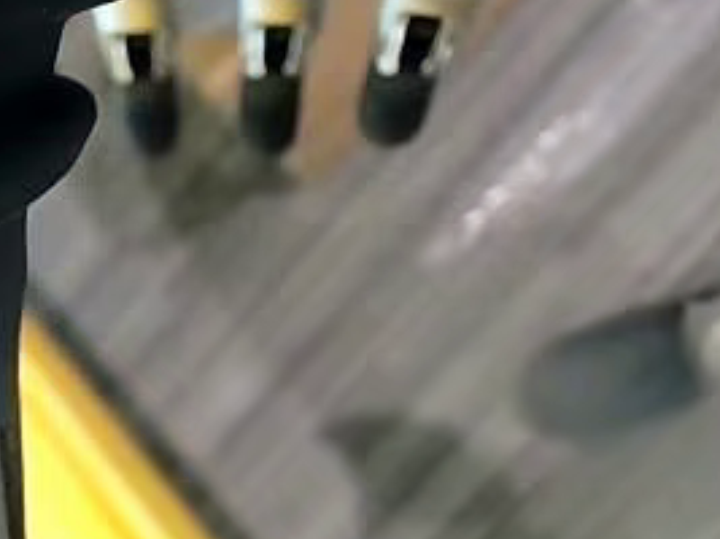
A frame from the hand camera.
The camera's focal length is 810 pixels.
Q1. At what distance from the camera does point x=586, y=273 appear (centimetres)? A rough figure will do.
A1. About 62 cm.

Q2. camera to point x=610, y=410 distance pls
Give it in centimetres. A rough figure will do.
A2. Its depth is about 60 cm.

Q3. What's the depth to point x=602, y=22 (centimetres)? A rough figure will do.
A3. That's 64 cm.

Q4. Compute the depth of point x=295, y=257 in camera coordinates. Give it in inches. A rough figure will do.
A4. Looks like 26 in.

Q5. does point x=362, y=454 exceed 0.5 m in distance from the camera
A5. yep

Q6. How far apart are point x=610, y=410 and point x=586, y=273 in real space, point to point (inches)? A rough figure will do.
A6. It comes to 4 in.

